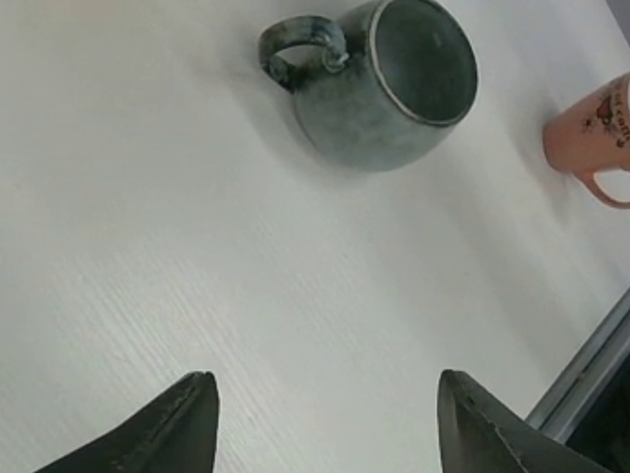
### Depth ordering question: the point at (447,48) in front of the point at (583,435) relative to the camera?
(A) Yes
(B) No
A

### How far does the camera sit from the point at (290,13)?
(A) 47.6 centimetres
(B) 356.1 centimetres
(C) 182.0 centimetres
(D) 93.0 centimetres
A

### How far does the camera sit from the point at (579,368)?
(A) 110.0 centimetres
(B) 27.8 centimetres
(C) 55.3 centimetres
C

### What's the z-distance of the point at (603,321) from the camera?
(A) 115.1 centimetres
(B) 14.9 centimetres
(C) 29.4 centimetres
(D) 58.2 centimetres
D

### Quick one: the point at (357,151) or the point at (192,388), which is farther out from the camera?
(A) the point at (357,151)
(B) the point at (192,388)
A

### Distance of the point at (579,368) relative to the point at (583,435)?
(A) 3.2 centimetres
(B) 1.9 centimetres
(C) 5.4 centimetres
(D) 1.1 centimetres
C

